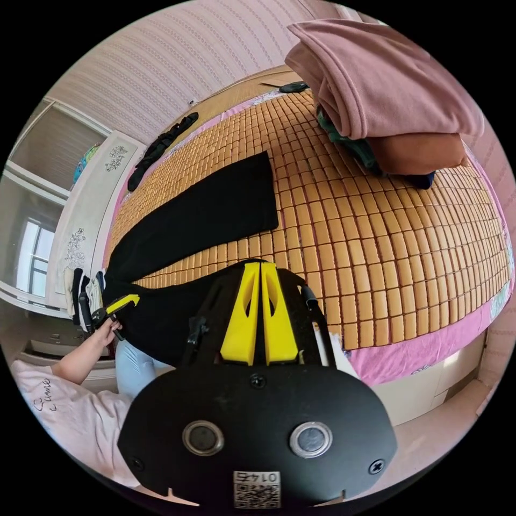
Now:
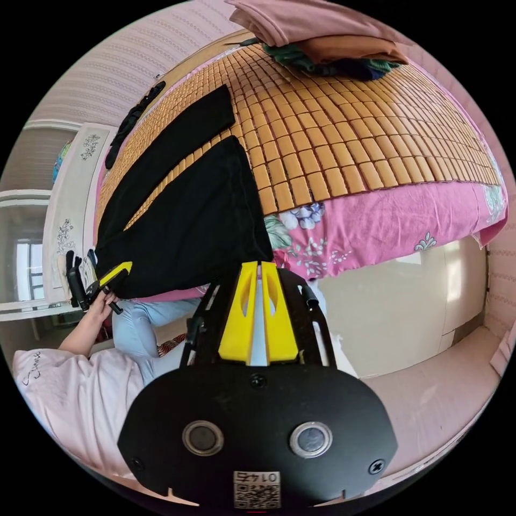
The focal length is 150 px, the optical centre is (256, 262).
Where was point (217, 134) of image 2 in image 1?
[257, 234]
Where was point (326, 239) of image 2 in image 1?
hidden
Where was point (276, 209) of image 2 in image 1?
hidden
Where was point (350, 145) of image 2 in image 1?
[391, 294]
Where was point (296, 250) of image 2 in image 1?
hidden
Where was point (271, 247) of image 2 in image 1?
hidden
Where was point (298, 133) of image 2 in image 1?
[345, 268]
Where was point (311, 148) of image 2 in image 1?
[355, 292]
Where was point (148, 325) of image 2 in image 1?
[153, 371]
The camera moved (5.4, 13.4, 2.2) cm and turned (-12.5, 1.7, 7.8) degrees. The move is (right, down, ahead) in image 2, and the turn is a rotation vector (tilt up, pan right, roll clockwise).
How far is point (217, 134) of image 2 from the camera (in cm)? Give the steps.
Same point in image 1: (257, 234)
Lens distortion: too large to triangulate
Depth ≈ 21.6 cm
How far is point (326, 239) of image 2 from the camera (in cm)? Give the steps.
Same point in image 1: hidden, so can't triangulate
Depth ≈ 16.4 cm
